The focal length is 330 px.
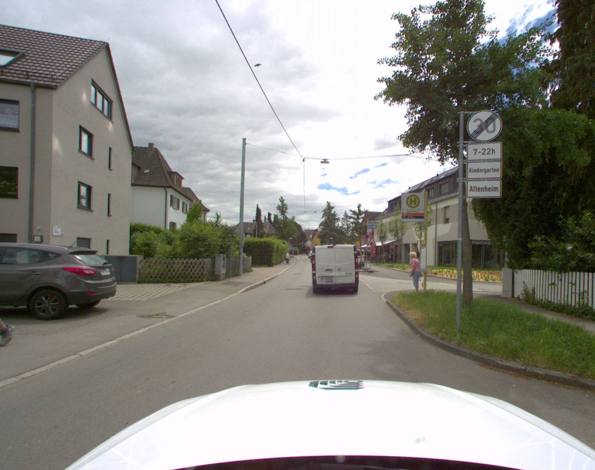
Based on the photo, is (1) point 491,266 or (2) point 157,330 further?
(1) point 491,266

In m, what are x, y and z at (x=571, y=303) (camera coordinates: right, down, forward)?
(7.16, 1.76, 7.87)

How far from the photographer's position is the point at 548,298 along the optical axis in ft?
29.1

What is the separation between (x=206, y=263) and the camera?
16473 mm

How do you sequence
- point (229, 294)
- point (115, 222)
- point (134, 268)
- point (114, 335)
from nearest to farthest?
point (114, 335), point (229, 294), point (134, 268), point (115, 222)

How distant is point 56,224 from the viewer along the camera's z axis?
16.0 metres

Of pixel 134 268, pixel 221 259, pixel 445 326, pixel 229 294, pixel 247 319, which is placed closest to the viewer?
pixel 445 326

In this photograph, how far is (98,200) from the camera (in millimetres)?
20111

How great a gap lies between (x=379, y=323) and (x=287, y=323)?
213 cm

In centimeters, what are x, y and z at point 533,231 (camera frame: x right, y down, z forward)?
(813, -14, 1065)

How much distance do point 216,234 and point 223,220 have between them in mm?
1953

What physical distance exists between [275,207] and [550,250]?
70.0m

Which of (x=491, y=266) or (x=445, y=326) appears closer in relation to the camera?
(x=445, y=326)

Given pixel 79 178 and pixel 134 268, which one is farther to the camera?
pixel 79 178

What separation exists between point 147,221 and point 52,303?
30.3 metres

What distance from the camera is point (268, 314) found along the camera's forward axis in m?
8.90

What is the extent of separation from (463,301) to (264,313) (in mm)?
5006

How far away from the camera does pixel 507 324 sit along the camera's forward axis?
16.7 ft

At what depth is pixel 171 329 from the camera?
7.36m

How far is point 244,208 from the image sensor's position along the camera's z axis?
70.3 ft

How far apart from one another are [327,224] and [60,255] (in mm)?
61977

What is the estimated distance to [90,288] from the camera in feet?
27.1

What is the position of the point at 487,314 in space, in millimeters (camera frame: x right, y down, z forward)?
(3652, 1511, 5947)
